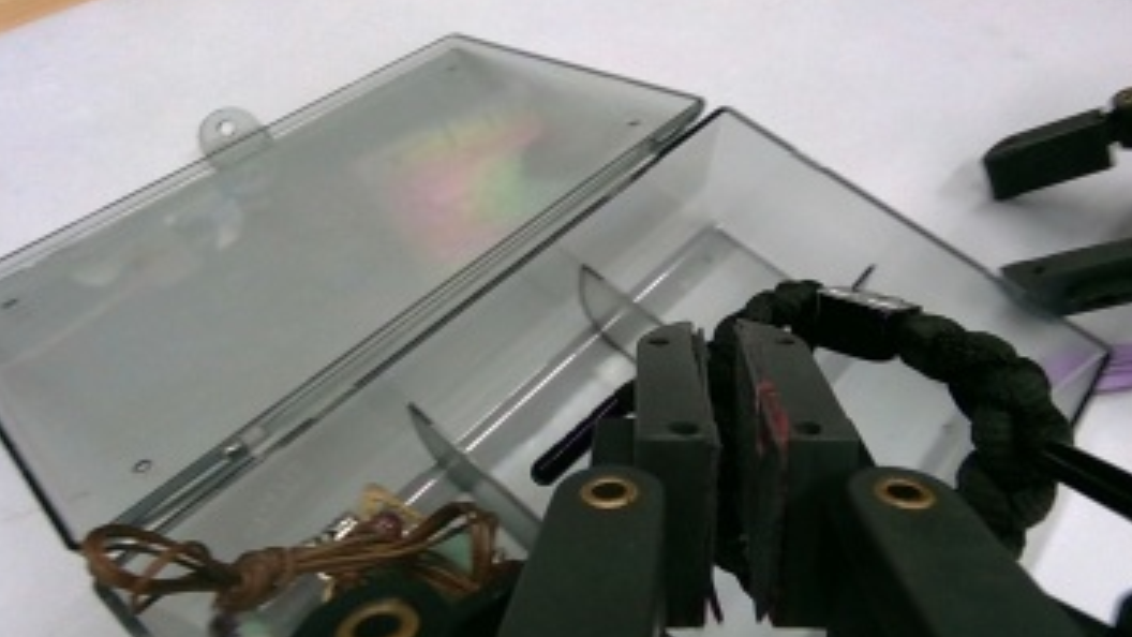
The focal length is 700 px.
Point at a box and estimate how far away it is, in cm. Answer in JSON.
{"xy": [416, 252], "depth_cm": 21.5}
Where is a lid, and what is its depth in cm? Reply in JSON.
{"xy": [184, 323], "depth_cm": 19.2}
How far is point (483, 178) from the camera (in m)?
0.234
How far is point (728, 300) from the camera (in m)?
0.218
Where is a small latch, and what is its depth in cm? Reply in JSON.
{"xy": [233, 139], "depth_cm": 23.1}
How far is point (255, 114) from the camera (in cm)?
24.0
